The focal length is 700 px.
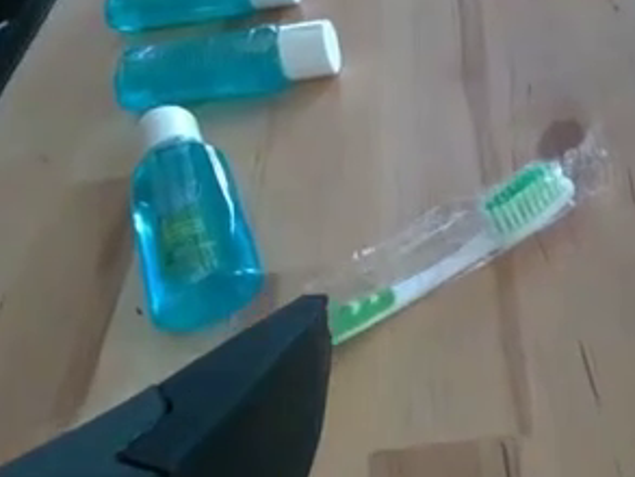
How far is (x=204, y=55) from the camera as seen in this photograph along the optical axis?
11.77 inches

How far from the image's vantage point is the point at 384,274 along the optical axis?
221 mm

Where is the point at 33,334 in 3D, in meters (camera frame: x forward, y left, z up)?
(0.254, 0.090, -0.031)

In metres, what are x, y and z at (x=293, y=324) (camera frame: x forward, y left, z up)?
(0.095, 0.003, -0.011)

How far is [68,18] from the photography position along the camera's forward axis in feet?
1.267

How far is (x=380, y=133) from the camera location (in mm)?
266

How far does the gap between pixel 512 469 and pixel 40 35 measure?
0.322 metres

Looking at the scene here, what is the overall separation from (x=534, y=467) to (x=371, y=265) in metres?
0.082

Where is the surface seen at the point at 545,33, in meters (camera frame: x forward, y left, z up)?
(0.275, -0.094, 0.085)

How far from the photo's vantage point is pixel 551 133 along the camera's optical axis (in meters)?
0.240

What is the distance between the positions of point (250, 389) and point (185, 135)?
204 mm

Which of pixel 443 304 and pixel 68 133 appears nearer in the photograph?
pixel 443 304

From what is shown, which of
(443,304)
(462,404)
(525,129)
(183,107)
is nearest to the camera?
(462,404)

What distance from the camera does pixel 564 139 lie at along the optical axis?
0.237 meters

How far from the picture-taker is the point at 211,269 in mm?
224

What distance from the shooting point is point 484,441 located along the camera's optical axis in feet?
0.596

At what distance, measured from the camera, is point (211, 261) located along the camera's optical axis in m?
0.225

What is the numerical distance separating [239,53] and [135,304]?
11.0 centimetres

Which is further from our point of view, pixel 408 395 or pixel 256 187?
pixel 256 187

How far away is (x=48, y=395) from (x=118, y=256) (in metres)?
0.052

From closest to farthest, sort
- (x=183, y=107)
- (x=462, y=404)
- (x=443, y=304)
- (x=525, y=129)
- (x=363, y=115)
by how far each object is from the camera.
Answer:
(x=462, y=404)
(x=443, y=304)
(x=525, y=129)
(x=363, y=115)
(x=183, y=107)

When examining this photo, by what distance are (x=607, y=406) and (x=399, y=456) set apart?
0.056m

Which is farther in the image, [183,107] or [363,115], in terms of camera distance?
[183,107]
